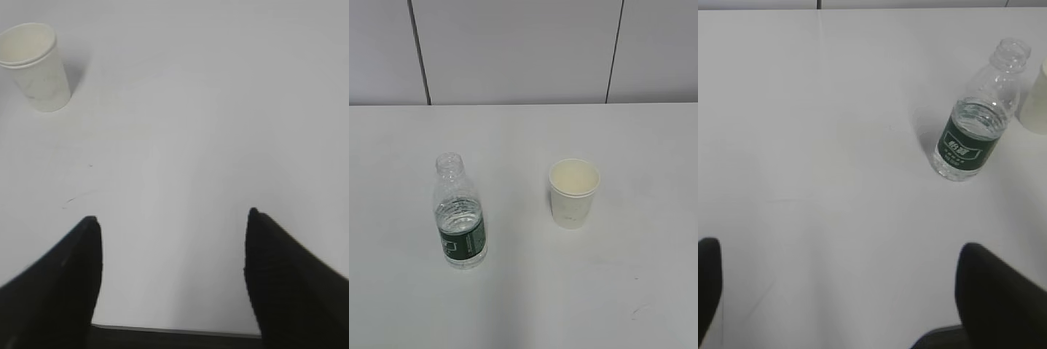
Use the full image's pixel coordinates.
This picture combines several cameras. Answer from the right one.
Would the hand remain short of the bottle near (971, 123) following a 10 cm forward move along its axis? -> Yes.
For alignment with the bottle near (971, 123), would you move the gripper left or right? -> right
